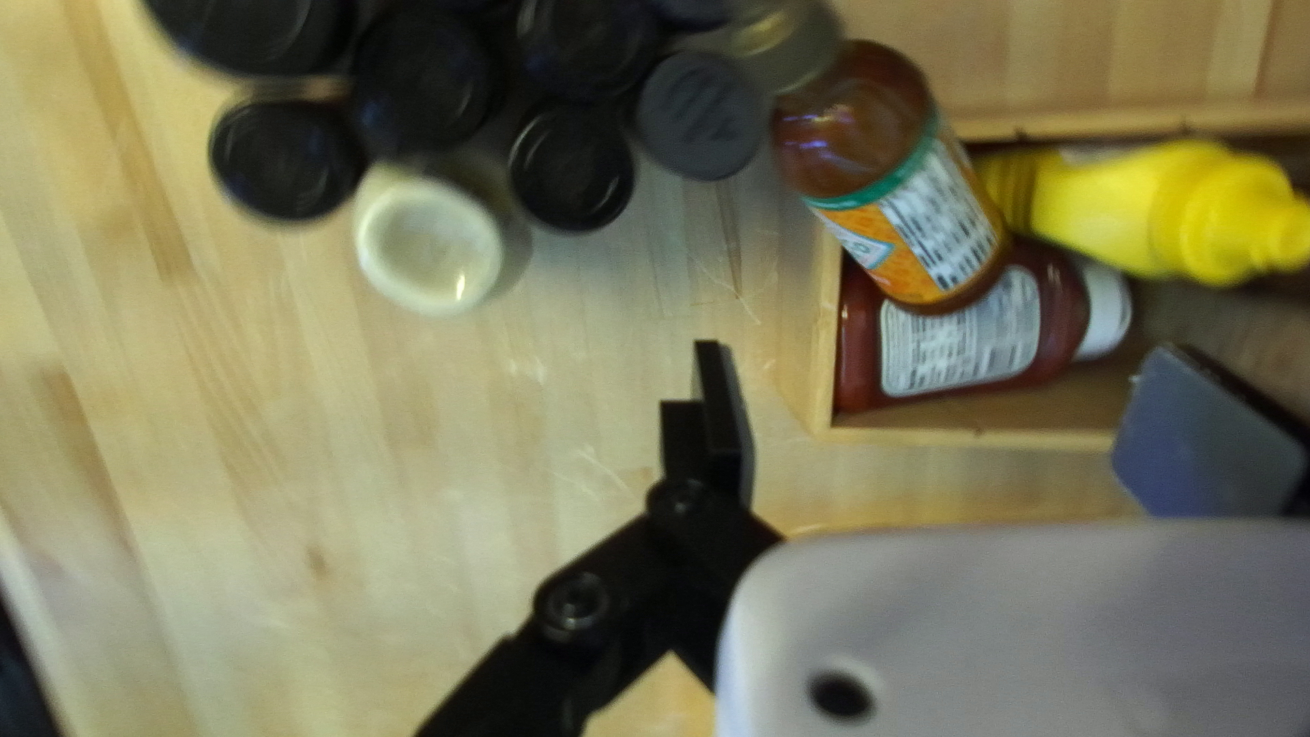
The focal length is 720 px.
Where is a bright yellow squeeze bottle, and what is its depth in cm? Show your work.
Position in the image: (1180, 208)
Opposite edges: (1142, 147), (1142, 276)
Size in pixels = 276 - 147 = 129 px
Physical size ~ 4.7 cm
Distance from the camera = focal length * physical size / size in pixels = 720 * 4.7 / 129 = 26.2 cm
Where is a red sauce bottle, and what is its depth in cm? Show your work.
Position in the image: (1048, 321)
Opposite edges: (837, 337), (1130, 304)
Size in pixels = sqrt((1130 - 837)**2 + (337 - 304)**2) = 295 px
Physical size ~ 14.5 cm
Distance from the camera = focal length * physical size / size in pixels = 720 * 14.5 / 295 = 35.4 cm
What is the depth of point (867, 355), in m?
0.34
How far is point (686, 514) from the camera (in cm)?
11.2
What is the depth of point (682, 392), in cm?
39.8
